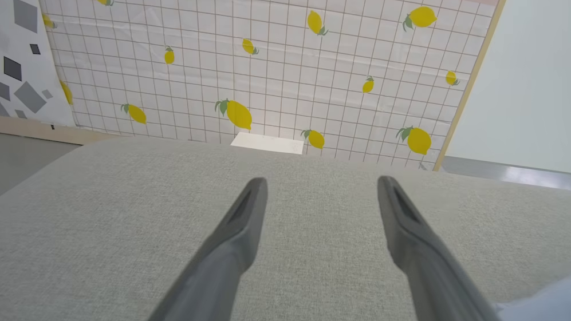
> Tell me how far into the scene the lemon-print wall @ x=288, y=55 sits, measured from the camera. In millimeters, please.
approximately 792 mm
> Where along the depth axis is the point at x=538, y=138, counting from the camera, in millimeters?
approximately 960 mm
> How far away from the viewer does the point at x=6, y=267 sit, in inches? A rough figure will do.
approximately 9 in
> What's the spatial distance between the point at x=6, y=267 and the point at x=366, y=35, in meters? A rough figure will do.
approximately 0.80 m
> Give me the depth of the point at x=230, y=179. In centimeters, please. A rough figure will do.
approximately 33 cm
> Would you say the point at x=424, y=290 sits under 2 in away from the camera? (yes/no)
no
